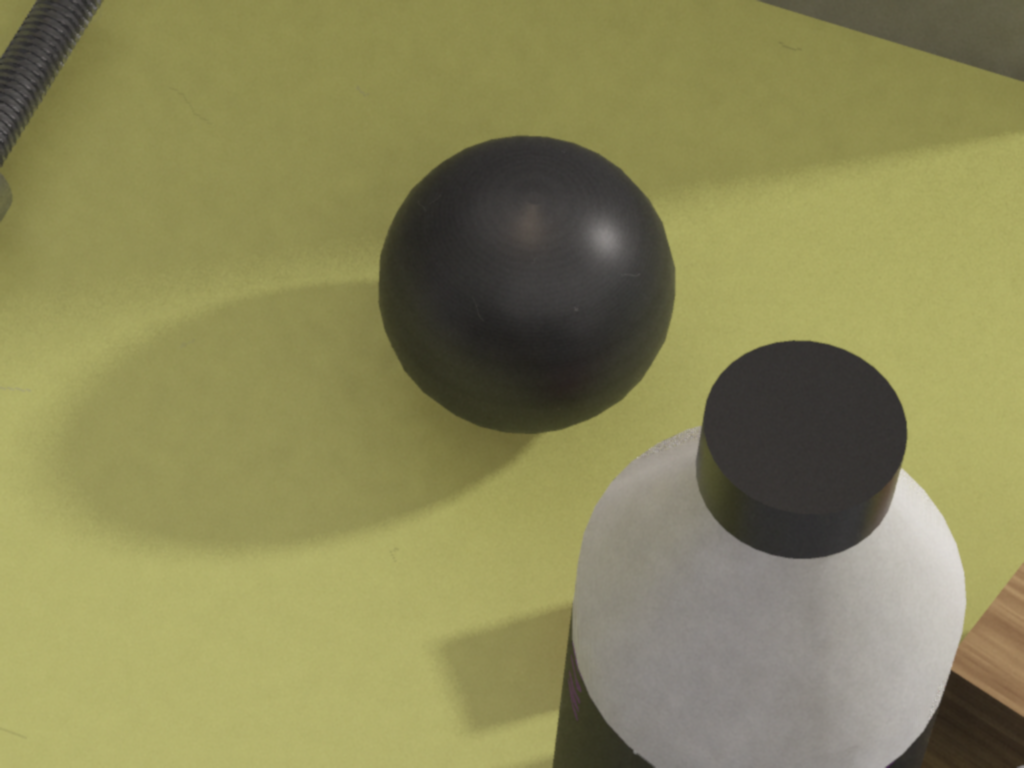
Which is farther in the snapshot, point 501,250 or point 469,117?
point 469,117

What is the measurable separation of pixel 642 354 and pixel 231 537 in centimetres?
8.6

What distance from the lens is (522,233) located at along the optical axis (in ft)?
2.187

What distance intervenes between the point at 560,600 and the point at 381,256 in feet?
0.241

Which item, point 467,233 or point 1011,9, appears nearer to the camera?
point 467,233

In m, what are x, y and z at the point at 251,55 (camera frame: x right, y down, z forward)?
(-0.054, -0.068, 0.756)

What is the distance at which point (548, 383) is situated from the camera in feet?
2.208

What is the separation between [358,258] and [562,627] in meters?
0.092

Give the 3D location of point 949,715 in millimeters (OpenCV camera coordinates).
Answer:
(78, 59, 648)

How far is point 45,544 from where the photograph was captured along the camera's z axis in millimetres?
691

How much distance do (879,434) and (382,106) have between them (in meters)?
0.241

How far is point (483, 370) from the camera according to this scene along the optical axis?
67.2 centimetres

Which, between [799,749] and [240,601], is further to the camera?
[240,601]

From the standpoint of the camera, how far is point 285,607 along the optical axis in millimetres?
686

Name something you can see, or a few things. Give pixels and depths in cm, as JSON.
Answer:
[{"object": "ball", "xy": [526, 284], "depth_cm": 66.5}]

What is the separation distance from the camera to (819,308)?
28.67 inches

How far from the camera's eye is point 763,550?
0.535 meters

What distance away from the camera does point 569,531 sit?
698 mm
